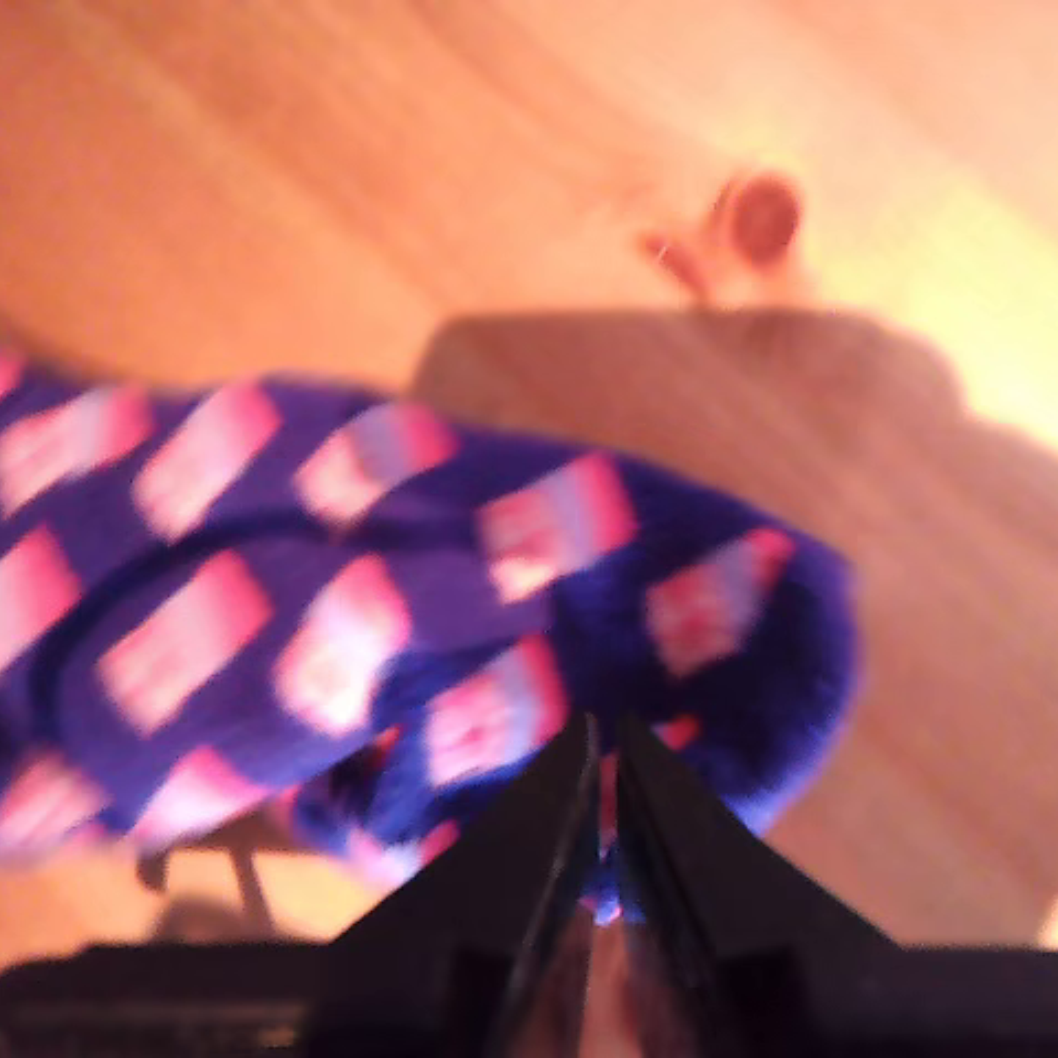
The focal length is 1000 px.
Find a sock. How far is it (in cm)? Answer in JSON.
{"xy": [314, 596], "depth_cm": 14.1}
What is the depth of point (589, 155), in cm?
18.2
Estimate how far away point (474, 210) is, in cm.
18.3
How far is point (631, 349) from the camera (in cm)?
17.6
